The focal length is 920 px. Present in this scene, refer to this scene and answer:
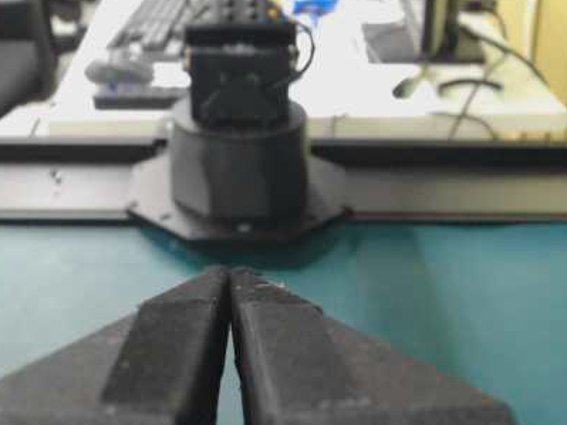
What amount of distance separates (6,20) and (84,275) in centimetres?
153.5

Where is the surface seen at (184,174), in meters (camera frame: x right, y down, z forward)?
(-0.072, -0.028, 0.672)

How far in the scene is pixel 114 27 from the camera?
126.5 centimetres

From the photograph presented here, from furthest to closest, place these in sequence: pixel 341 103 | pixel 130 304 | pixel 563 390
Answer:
pixel 341 103, pixel 130 304, pixel 563 390

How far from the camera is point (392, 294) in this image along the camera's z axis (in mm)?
622

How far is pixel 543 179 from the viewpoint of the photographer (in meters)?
0.80

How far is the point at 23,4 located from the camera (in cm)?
192.5

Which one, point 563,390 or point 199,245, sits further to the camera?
point 199,245

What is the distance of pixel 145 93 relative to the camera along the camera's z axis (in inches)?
40.13

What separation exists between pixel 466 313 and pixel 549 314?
0.179ft

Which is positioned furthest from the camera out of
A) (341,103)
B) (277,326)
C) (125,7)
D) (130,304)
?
(125,7)

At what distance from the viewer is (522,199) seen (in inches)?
30.00

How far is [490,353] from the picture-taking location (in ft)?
1.87

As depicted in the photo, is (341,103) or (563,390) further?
(341,103)

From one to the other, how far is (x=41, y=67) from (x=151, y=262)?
1.30m

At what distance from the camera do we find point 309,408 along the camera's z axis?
89 mm

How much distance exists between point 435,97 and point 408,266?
0.44 meters

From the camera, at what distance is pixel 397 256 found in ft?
2.19

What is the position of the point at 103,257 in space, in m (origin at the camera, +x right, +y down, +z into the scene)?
(-0.131, 0.033, 0.665)

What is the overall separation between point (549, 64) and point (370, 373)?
166.6cm

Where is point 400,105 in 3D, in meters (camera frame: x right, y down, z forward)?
(0.127, -0.116, 1.026)

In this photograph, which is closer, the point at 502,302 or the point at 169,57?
the point at 502,302
